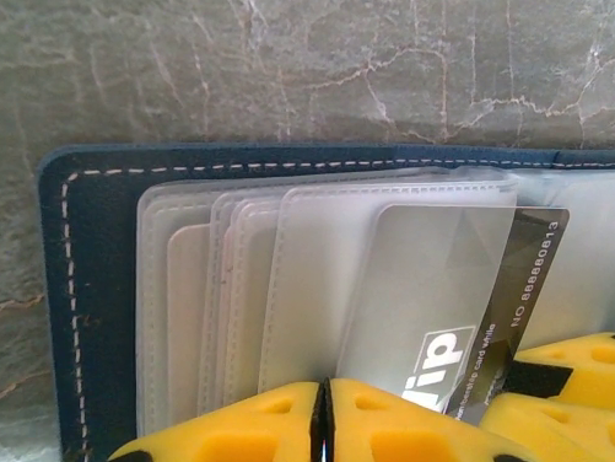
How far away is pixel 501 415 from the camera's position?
0.106 metres

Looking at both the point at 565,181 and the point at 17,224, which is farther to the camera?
the point at 565,181

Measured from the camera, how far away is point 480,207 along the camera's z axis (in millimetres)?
95

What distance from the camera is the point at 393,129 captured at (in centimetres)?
9.0

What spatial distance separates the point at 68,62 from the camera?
2.44 inches

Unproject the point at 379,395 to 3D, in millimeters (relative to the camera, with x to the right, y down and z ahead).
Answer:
(12, 28, 81)

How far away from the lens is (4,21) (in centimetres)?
5.7

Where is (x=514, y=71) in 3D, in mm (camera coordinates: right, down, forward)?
(43, -33, 98)

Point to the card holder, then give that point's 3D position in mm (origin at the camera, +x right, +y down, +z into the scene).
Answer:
[87, 295], at (-33, 10, 72)

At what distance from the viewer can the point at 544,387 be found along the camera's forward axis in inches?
4.78

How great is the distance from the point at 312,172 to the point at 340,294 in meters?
0.022

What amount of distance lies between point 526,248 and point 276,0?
73mm

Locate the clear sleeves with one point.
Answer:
(296, 272)

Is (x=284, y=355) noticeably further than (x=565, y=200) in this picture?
No

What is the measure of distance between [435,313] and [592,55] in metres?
0.069

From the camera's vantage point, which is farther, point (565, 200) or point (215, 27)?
point (565, 200)

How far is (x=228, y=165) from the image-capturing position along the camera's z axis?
7.5cm

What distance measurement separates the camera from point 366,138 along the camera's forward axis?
3.47 inches

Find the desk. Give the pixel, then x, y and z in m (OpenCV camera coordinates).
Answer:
(296, 37), at (-0.002, -0.030, 0.074)

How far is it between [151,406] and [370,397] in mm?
37
